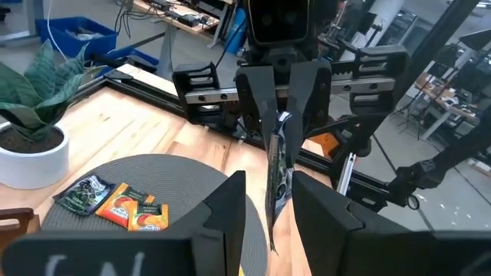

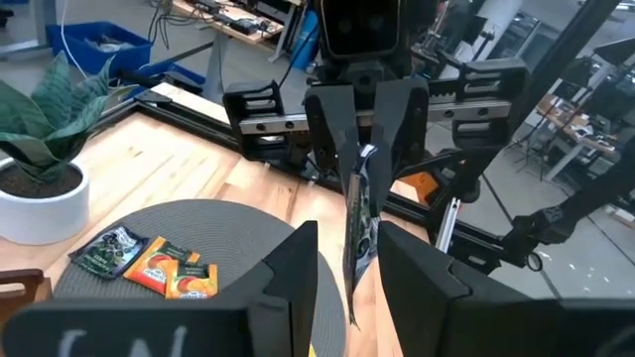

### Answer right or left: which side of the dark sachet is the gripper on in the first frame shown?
right

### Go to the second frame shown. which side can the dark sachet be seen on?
left

